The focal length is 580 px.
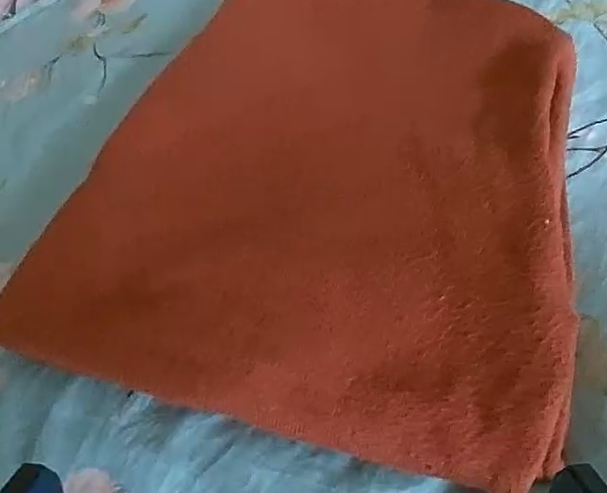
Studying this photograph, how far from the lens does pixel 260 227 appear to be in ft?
0.76

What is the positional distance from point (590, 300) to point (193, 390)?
0.542ft

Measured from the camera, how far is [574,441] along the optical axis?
0.18 meters

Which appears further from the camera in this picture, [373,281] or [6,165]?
[6,165]

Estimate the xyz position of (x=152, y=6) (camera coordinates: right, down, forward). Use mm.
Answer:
(-138, -226, 494)

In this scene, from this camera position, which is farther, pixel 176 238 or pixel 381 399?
pixel 176 238

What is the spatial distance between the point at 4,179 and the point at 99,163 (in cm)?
13.4

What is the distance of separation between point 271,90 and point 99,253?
122 millimetres

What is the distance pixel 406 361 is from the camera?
18.8 cm

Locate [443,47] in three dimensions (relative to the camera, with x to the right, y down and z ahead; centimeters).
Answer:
(7.7, -11.2, 30.4)

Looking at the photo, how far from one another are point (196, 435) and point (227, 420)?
14 mm

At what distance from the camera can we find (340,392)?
186mm

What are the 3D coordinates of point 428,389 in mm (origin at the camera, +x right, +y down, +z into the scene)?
(41, 46, 182)

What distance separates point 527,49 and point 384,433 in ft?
0.72

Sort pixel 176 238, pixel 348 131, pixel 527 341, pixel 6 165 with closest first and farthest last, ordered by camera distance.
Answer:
pixel 527 341, pixel 176 238, pixel 348 131, pixel 6 165

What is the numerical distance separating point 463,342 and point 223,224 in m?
0.11

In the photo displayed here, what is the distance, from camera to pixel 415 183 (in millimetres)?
234

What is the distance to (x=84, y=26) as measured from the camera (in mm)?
505

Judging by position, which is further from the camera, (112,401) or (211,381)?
(112,401)

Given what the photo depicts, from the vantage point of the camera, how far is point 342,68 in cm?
30.0

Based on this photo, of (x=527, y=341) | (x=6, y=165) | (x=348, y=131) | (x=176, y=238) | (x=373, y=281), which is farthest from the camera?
(x=6, y=165)

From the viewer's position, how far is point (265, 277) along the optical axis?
0.706ft

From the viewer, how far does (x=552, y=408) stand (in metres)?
0.17
